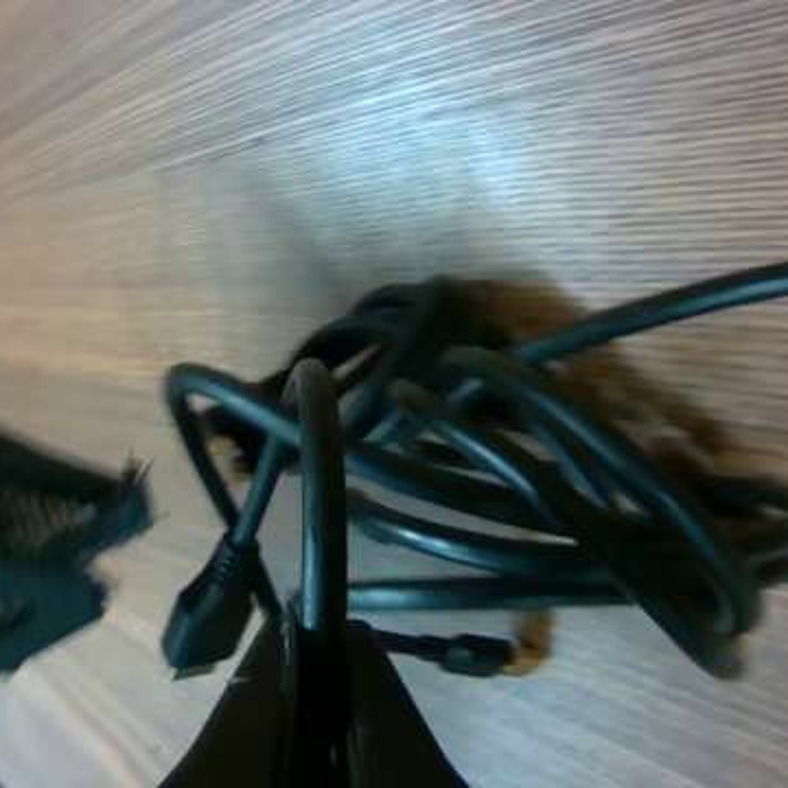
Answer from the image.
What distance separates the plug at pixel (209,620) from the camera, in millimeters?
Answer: about 182 millimeters
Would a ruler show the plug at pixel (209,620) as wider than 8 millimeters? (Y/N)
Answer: Y
